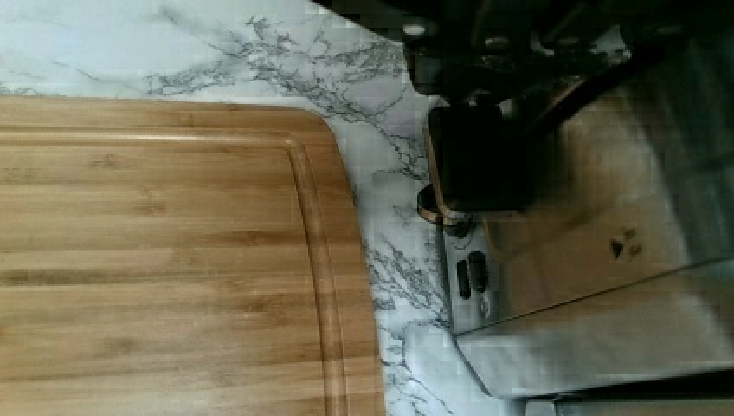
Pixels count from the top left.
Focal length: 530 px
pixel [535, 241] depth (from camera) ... 0.173 meters
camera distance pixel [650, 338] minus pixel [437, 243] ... -0.146 meters
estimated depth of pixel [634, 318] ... 0.137 meters
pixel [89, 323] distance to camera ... 0.217 meters
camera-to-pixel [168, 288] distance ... 0.228 meters
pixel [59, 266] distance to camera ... 0.222 meters
